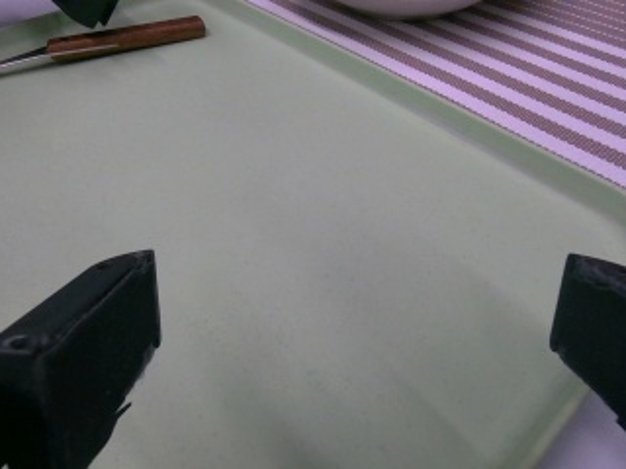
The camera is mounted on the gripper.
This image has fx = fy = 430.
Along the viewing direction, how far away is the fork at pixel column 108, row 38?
roughly 273 millimetres
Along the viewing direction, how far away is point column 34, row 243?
roughly 176 millimetres
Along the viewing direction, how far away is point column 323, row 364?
roughly 137 millimetres
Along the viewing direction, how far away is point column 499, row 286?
roughly 153 millimetres
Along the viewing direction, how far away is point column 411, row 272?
roughly 159 millimetres
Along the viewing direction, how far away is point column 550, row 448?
roughly 121 millimetres
